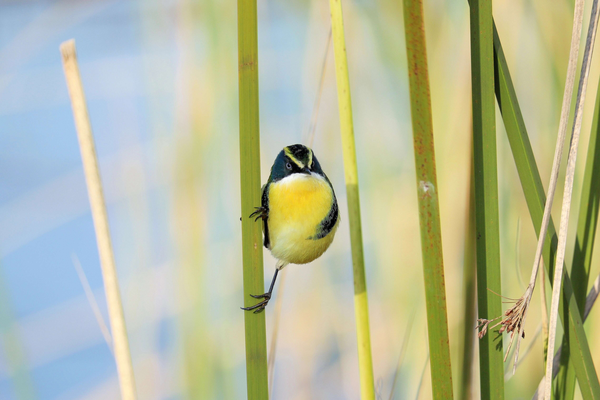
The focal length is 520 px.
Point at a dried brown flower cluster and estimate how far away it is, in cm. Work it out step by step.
Pixel: (509, 319)
Opposite edges: (480, 338), (530, 291)
Size in pixels = sqrt((530 - 480)^2 + (338 - 291)^2) = 69 px
True size ≈ 3.1 cm
Depth = focal length * true size / size in pixels = 520 * 3.1 / 69 = 23.4 cm
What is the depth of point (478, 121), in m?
0.243
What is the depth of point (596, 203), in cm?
29.0
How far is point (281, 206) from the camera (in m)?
0.293
